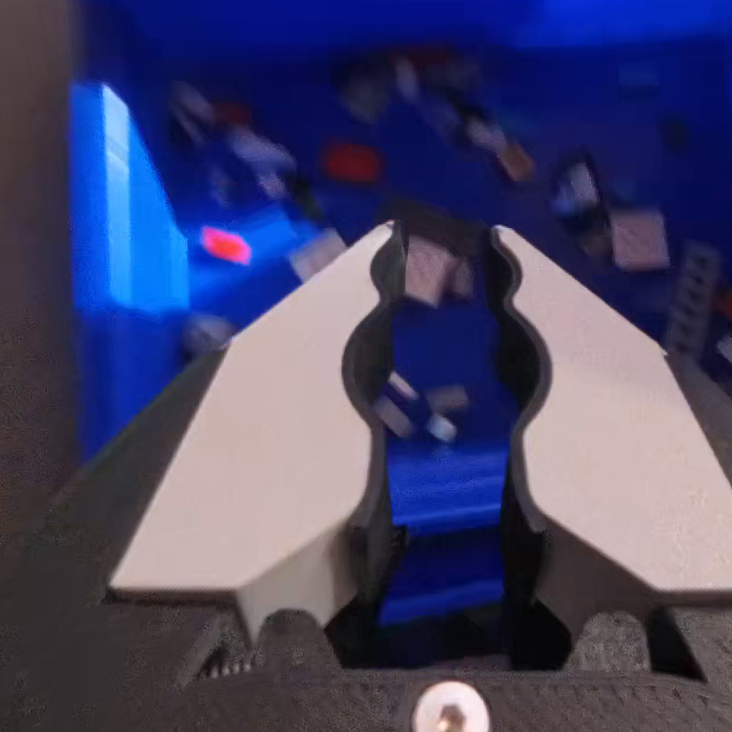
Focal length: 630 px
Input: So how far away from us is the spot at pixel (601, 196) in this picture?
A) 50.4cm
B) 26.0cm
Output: B) 26.0cm
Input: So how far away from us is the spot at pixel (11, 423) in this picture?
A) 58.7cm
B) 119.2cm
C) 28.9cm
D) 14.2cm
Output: C) 28.9cm
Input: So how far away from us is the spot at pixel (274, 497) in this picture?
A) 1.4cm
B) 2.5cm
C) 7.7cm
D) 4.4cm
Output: C) 7.7cm
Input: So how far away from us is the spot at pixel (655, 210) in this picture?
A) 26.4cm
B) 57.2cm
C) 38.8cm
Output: A) 26.4cm
